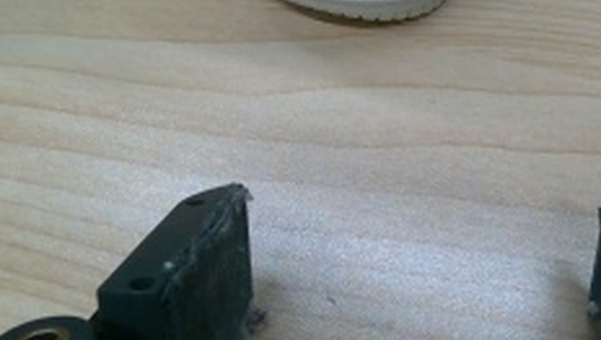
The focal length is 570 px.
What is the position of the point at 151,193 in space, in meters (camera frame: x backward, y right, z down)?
(-0.122, -0.030, 0.005)

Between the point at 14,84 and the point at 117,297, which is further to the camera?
the point at 14,84

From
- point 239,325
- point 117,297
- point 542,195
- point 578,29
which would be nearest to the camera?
point 117,297

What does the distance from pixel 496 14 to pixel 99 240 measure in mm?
106

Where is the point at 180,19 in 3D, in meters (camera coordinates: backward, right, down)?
(-0.149, -0.029, -0.037)

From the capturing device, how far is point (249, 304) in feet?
0.329

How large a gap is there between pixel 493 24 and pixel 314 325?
0.087 metres

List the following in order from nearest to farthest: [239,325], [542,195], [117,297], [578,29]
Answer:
[117,297] < [239,325] < [542,195] < [578,29]

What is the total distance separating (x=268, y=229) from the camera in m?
0.114

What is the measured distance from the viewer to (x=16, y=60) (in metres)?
0.146

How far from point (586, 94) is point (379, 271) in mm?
65

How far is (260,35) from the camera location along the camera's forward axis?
0.143m

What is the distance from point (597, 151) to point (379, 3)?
6.0 cm

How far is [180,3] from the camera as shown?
0.152 m

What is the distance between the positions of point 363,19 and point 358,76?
1.5 centimetres

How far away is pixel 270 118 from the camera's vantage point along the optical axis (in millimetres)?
129

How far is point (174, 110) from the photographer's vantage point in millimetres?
133

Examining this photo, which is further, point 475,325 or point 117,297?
point 475,325

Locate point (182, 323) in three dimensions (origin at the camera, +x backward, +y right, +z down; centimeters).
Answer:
(-6.7, -1.3, 1.8)

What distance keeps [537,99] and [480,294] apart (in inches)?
1.97

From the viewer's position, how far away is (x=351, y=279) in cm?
10.7

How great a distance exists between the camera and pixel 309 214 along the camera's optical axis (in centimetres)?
11.5

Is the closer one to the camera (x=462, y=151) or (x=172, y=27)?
(x=462, y=151)
